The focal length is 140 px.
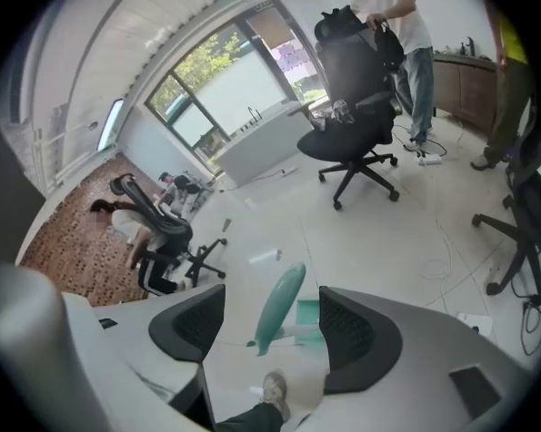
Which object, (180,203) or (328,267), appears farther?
(180,203)

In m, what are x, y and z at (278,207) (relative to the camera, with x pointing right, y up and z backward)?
(0.118, 0.126, -2.015)

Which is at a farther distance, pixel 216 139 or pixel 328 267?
pixel 216 139

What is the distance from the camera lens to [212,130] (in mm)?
4306

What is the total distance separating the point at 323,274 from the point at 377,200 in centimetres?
93.8

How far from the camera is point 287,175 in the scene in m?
2.434

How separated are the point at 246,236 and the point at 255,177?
1717 millimetres

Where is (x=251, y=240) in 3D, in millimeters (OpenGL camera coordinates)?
(-265, -347, -1893)

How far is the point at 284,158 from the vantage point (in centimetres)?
289.6

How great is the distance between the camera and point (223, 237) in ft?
7.819

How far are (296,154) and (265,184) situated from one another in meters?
0.954

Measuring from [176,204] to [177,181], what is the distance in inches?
31.13

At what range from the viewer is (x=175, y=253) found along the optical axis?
1.399 meters

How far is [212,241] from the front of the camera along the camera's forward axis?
2.519 metres

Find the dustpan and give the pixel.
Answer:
(280, 305)

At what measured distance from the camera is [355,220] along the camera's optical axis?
123.7cm

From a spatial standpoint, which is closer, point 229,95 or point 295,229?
point 295,229

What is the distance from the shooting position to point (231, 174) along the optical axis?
3.165 metres
